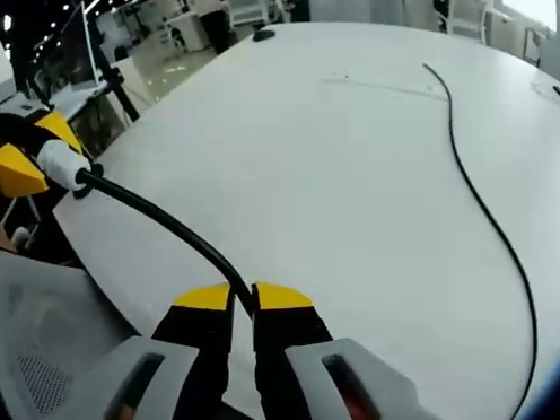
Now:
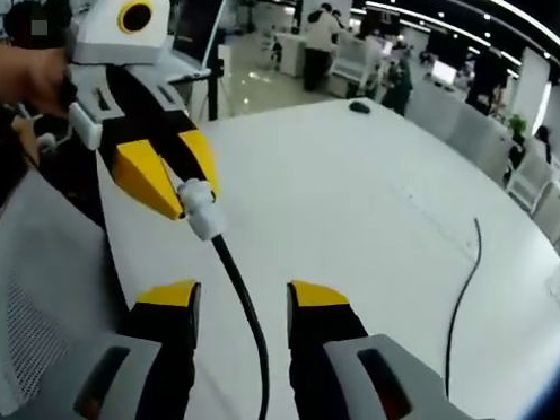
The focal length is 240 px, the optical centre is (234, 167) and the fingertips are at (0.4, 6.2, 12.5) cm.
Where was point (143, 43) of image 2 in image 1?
out of view
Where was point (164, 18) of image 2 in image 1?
[4, 56]
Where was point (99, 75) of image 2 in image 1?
out of view
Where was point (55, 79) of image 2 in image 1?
out of view
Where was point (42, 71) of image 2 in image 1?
out of view
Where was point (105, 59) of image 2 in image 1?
out of view
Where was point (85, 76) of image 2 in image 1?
out of view
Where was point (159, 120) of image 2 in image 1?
[19, 125]
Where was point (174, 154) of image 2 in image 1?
[29, 138]
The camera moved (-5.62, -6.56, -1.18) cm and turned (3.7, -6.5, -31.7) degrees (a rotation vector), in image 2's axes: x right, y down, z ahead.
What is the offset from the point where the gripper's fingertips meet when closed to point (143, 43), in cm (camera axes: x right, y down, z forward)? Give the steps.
Same point in image 1: out of view, so can't triangulate
Depth by eye: about 16.0 cm
Right of the camera: about -7.1 cm
Down from the camera: about -9.7 cm
Offset = (right, down, depth) - fingertips = (-7.1, -9.7, 16.0) - (0.4, 6.2, 12.5) = (-7.5, -15.9, 3.5) cm
Between the fingers? no
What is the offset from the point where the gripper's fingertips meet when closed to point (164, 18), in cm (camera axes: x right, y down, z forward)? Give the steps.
Same point in image 1: (4, 56)
Lens distortion: too large to triangulate
Depth by eye: about 15.5 cm
Right of the camera: about -5.4 cm
Down from the camera: about -11.6 cm
Offset = (right, down, depth) - fingertips = (-5.4, -11.6, 15.5) - (0.4, 6.2, 12.5) = (-5.8, -17.8, 3.0) cm
Between the fingers? no
